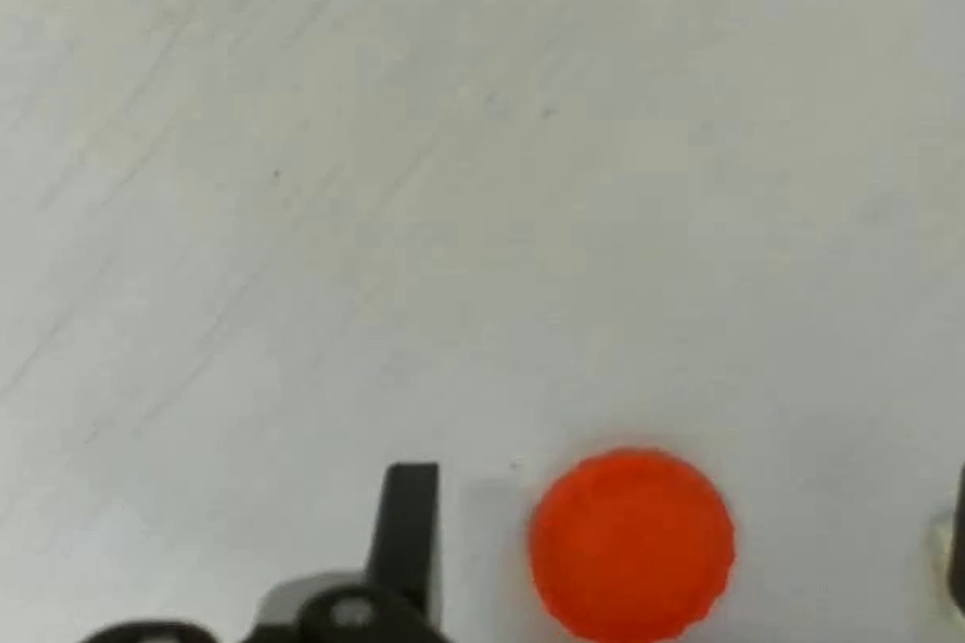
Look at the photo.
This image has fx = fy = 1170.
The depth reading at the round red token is 18 cm.
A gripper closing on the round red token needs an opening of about 3 cm.
